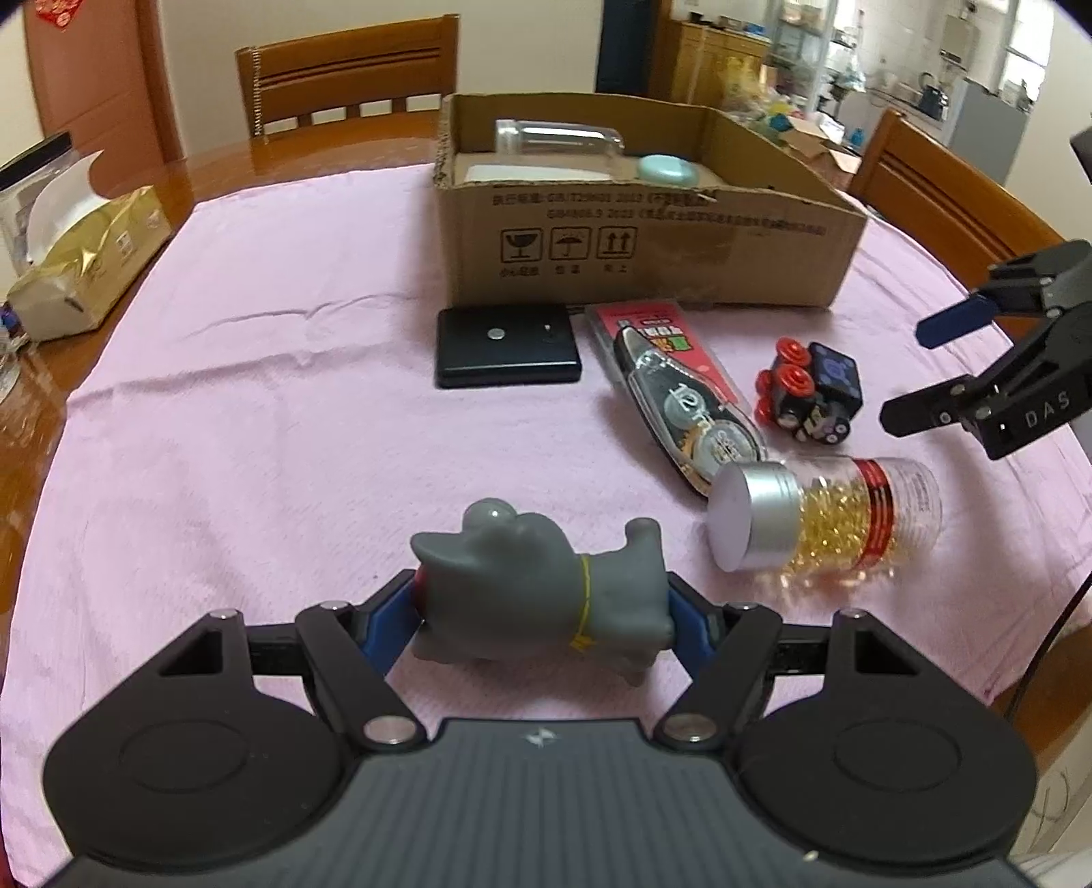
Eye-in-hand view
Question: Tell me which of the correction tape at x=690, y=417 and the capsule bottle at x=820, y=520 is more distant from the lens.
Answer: correction tape

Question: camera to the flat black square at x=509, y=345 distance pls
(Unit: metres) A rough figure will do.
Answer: 0.24

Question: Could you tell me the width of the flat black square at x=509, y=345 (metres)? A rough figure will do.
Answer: 0.07

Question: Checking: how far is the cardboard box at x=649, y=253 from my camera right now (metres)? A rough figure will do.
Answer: 0.25

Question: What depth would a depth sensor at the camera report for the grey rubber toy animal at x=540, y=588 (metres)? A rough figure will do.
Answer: 0.12

